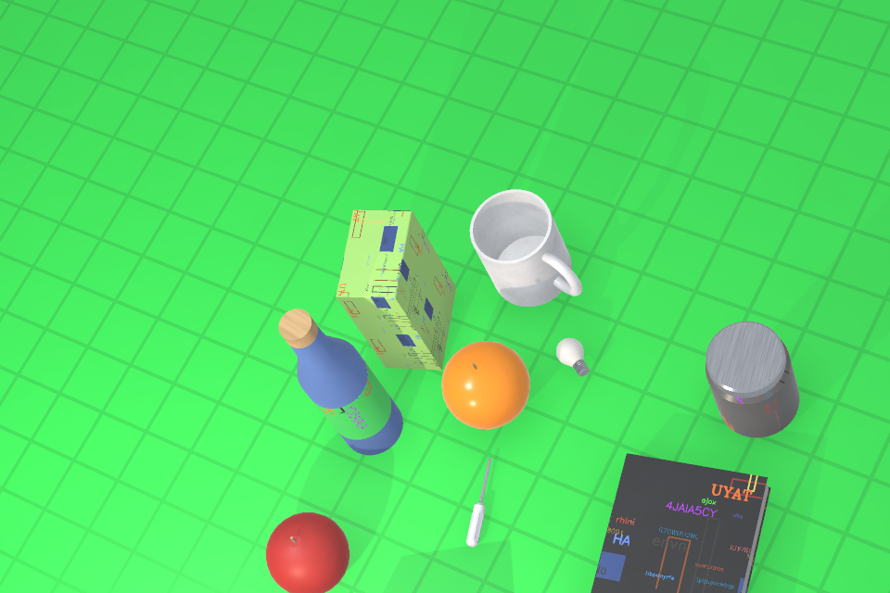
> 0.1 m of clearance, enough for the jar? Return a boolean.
True
